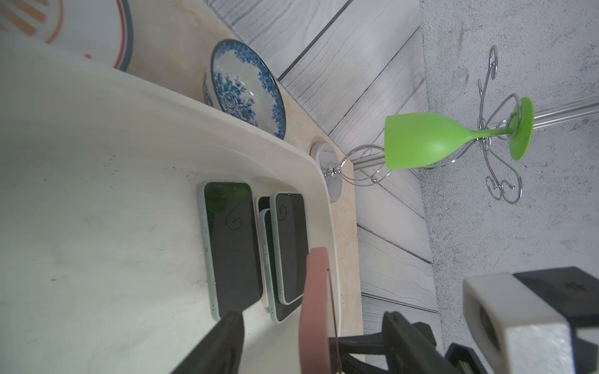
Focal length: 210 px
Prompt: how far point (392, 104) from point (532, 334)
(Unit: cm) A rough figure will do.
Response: 53cm

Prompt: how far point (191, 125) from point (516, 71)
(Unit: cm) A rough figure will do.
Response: 61cm

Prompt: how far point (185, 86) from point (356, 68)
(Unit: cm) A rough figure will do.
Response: 32cm

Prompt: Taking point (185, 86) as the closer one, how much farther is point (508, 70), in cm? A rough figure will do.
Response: 20cm

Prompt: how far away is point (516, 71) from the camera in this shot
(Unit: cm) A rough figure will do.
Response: 43cm

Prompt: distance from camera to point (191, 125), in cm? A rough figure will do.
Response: 16cm

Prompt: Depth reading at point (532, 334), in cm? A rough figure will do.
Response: 7cm

